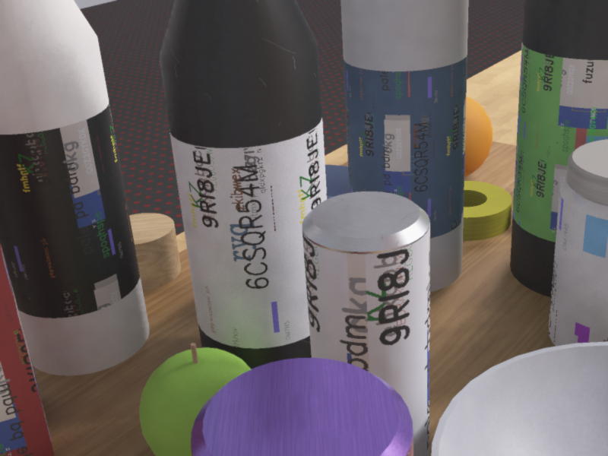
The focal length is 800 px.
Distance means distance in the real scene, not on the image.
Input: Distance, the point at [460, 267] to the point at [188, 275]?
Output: 0.192 meters
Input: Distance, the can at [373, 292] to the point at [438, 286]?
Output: 0.221 meters
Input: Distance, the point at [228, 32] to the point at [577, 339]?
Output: 0.249 meters
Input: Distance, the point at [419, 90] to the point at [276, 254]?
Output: 0.145 meters
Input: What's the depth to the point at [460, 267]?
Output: 0.545 meters
